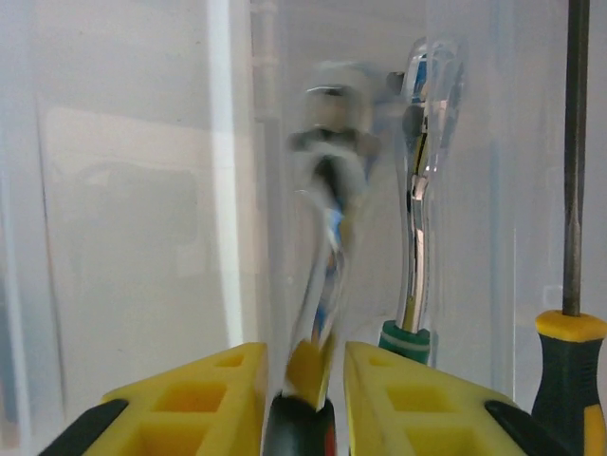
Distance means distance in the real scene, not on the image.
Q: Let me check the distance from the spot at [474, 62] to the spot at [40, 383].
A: 11.0 inches
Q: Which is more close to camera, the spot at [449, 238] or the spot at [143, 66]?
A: the spot at [143, 66]
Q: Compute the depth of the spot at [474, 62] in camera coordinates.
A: 9.0 inches
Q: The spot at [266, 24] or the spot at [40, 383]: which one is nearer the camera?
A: the spot at [40, 383]
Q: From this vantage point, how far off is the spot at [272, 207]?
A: 7.2 inches
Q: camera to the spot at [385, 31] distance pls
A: 8.0 inches
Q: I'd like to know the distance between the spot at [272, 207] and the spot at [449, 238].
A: 4.5 inches
